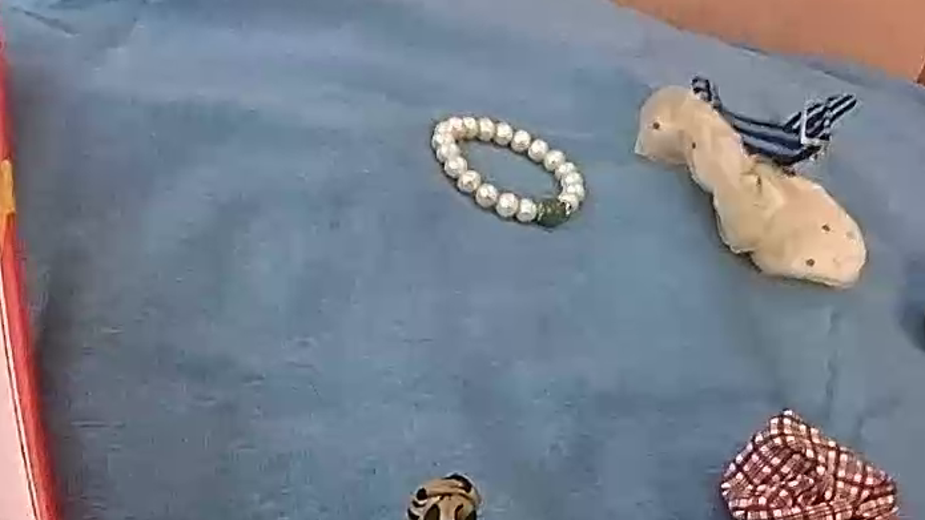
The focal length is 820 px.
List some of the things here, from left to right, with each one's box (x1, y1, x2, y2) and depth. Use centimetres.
white pearl bracelet: [431, 116, 586, 227]; 33.6 cm
cream fabric scrunchie: [635, 88, 866, 287]; 34.5 cm

